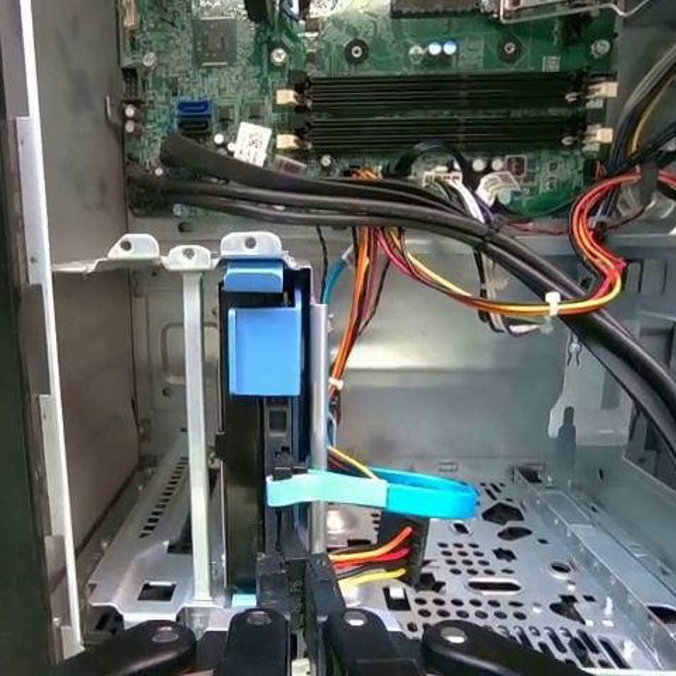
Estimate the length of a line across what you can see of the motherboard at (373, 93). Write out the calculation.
Actual span ≈ 23.3 cm
Opposite edges: (125, 71), (603, 115)
Span in pixels = √((603 - 125)² + (115 - 71)²) = 480 px
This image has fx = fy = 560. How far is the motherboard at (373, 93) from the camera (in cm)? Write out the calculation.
Distance = focal length · actual span / span in pixels = 560 · 23.3 / 480 = 27.2 cm
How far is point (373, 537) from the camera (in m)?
0.260
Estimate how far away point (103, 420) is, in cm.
26.5
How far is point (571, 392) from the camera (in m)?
0.259
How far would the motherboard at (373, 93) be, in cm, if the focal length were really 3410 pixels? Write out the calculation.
Distance = focal length · actual span / span in pixels = 3410 · 23.3 / 480 = 165.5 cm
